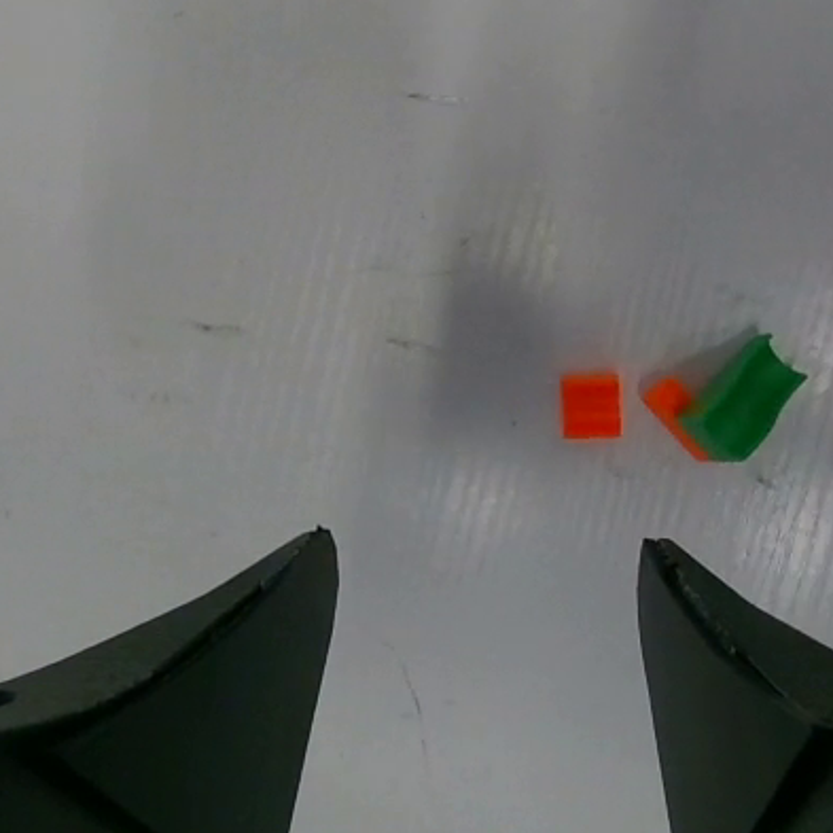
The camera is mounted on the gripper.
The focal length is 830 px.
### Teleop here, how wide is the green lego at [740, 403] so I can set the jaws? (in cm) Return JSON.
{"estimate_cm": 2.0}

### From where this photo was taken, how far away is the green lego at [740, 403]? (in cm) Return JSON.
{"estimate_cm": 21.0}

